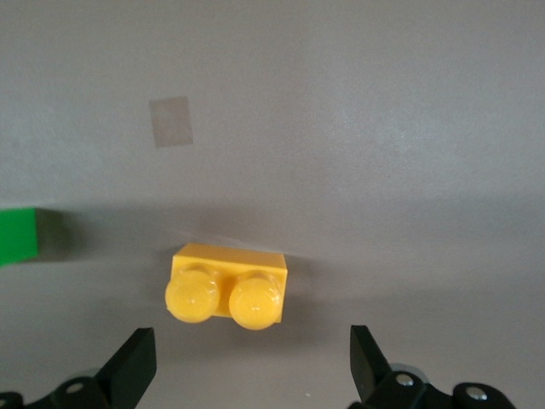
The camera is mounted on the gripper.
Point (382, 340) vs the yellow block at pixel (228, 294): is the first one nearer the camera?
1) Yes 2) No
2)
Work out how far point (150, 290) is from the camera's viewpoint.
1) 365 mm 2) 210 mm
2)
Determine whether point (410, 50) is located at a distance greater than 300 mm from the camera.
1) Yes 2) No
2)
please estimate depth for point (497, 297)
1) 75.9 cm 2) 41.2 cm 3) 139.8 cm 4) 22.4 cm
4)
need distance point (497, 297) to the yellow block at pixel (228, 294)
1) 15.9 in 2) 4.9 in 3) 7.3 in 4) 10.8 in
3)
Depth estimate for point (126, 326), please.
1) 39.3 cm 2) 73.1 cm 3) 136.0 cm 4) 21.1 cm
4)
